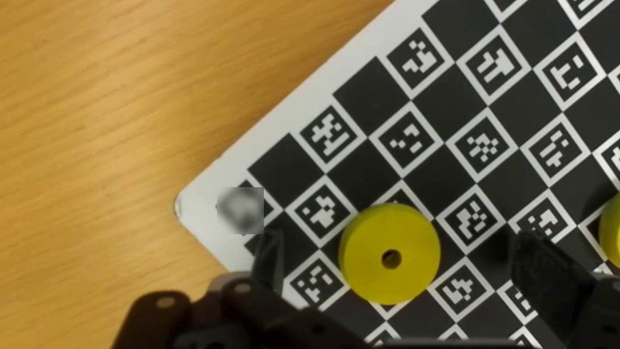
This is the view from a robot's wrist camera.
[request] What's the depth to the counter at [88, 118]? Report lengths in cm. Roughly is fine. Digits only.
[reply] 17
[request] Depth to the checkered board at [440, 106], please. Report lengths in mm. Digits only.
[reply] 154
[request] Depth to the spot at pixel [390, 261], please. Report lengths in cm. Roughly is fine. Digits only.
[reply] 16
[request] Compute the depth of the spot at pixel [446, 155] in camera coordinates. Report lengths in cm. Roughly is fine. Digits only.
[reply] 16
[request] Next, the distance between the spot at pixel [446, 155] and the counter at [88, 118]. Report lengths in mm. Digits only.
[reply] 137
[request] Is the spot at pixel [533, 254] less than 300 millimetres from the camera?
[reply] yes
